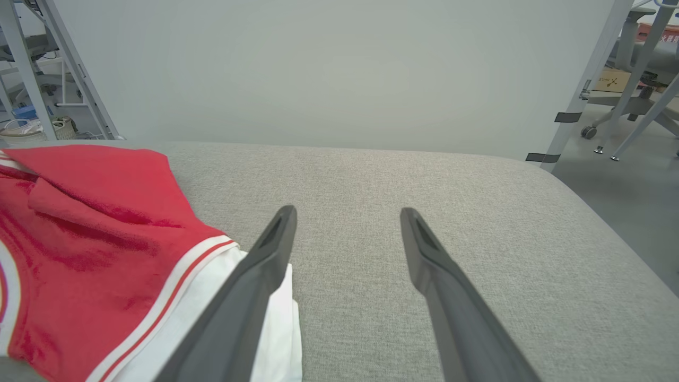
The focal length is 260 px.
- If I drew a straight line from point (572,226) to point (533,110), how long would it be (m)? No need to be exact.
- 0.33 meters or so.
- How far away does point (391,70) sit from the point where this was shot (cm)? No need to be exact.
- Looks like 53 centimeters.
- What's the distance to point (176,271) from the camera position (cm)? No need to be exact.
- About 19 centimeters.
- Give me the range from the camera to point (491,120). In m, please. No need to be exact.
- It's roughly 0.54 meters from the lens.
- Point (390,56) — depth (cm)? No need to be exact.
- 51 centimeters from the camera.
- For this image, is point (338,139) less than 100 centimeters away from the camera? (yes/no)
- yes
